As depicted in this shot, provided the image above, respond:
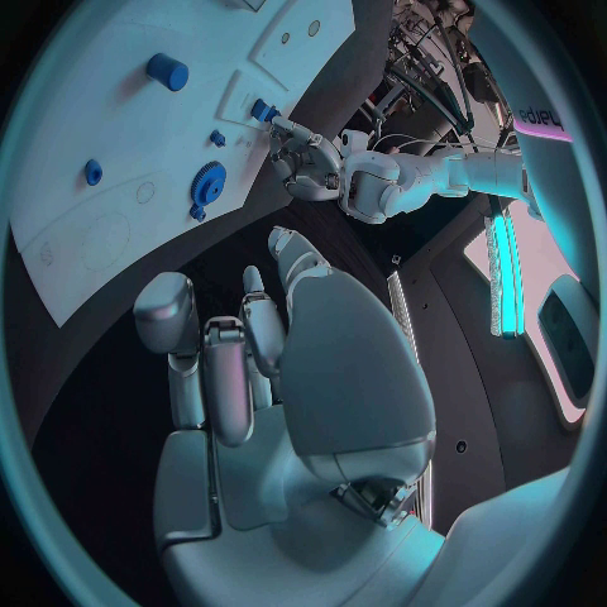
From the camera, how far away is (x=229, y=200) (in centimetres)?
32.2

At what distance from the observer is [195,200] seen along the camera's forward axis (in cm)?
20.8

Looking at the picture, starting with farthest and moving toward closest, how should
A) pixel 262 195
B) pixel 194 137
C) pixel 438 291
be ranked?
pixel 438 291 → pixel 262 195 → pixel 194 137

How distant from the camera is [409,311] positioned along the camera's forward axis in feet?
6.871

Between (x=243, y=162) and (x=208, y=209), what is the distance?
0.095 metres

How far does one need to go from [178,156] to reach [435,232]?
3.445 meters

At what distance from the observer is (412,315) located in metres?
1.988

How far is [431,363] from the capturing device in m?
1.387

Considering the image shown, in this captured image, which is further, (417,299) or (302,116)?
(417,299)

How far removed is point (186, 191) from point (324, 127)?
1.456 feet

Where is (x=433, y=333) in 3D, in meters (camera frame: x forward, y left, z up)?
(1.558, -1.514, -0.272)

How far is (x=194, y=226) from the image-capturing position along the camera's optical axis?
271mm

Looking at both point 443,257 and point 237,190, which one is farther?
point 443,257

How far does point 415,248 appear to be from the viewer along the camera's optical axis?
2626mm

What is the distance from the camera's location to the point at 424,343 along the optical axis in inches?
63.03

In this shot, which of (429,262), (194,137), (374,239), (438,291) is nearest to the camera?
(194,137)

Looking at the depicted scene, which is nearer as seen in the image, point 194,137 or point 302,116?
point 194,137

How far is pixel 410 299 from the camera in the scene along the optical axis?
219.7 centimetres

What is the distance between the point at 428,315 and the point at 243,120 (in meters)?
2.320

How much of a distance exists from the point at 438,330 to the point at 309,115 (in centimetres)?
203.0

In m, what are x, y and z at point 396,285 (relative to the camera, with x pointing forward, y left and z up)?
(2.699, -1.717, 0.251)

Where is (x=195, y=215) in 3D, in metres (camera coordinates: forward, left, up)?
(0.234, 0.167, 0.114)

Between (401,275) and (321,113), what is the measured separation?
9.822 ft
